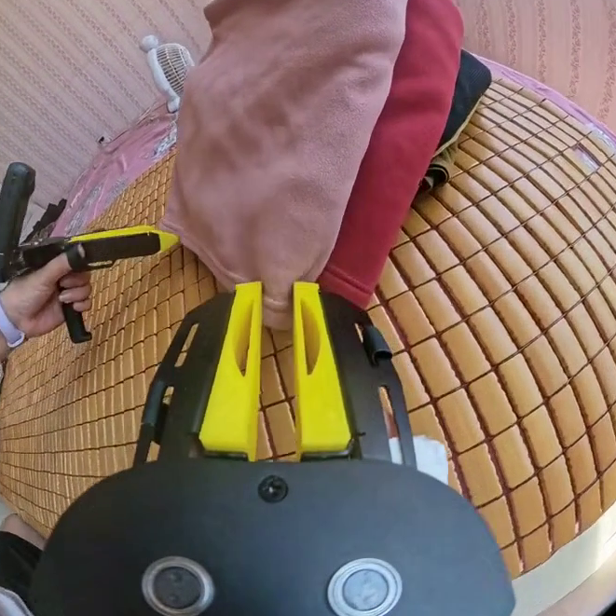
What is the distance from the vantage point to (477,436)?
4.75 inches

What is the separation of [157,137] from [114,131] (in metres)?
0.990

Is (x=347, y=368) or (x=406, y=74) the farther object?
(x=406, y=74)

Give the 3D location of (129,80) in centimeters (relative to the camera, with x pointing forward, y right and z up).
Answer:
(85.2, -93.9, 121.8)

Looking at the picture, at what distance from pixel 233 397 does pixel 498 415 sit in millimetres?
142

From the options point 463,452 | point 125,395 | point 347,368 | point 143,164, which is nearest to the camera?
point 347,368

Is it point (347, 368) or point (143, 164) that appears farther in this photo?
point (143, 164)

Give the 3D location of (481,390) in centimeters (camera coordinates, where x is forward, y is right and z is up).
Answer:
(13.0, 9.9, -4.8)

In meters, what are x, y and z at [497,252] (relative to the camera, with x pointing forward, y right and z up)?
(0.154, 0.132, 0.035)

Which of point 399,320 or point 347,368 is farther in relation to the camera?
point 399,320

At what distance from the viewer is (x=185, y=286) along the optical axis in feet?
0.832

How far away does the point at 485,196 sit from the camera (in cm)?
17.2

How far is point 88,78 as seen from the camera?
2.381 ft

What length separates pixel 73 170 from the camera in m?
1.096

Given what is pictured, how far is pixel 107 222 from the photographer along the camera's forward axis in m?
0.455

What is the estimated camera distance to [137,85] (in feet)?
2.935

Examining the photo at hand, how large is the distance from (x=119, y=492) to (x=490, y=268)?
0.681ft

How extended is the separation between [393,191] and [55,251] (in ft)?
1.010

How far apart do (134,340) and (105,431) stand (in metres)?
0.110

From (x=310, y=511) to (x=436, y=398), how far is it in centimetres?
12.0

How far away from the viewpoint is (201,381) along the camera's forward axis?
0.233 ft

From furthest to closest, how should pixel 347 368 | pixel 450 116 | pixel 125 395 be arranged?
pixel 125 395 → pixel 450 116 → pixel 347 368

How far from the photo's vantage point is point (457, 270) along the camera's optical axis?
16.1 cm
